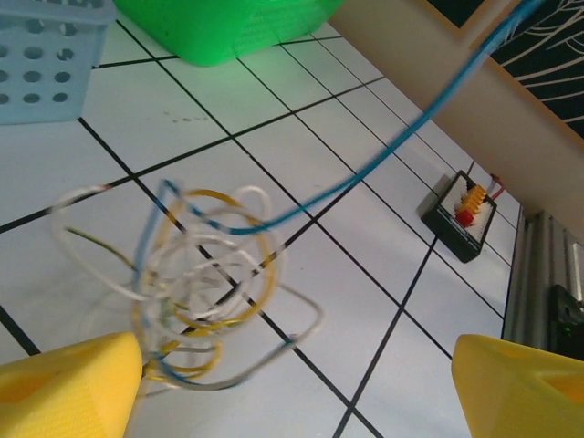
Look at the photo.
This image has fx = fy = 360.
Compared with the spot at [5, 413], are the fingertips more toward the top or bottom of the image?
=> The fingertips are nearer the top of the image than the spot at [5, 413].
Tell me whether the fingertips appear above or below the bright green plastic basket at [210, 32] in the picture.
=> In the picture, the fingertips are below the bright green plastic basket at [210, 32].
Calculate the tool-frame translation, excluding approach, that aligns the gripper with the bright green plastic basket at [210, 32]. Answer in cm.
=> You'd move 7.1 centimeters left and 8.0 centimeters up.
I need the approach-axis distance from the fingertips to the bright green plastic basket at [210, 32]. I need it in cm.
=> About 27.4 centimeters.
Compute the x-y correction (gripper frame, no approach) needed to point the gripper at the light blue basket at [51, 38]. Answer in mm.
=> It's 122 millimeters left and 75 millimeters up.
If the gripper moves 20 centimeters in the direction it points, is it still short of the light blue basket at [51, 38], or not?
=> No
